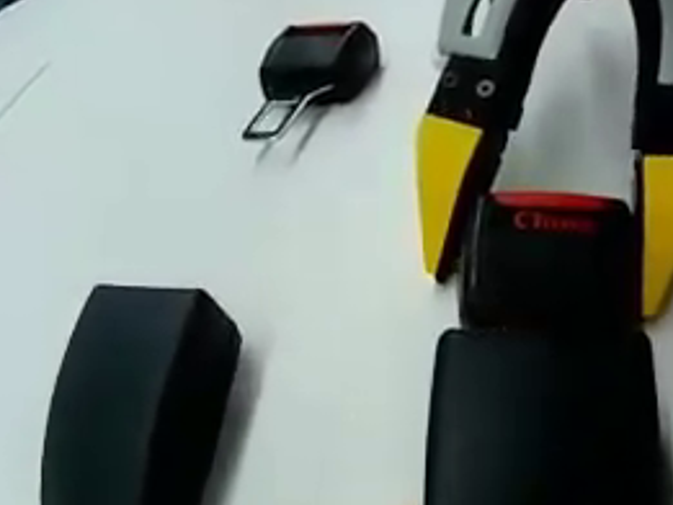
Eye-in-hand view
How far away does the point at (357, 142) sit from the point where this was shot?
Answer:
around 23.1 cm
How far away does the point at (547, 349) sit from the point where this was shot?
Answer:
around 11.0 cm
How far away does the point at (210, 106) sit from the point where this was shot?
Answer:
around 28.7 cm
How far away does the point at (166, 3) sit from the point where this was shot?
Answer:
around 46.0 cm
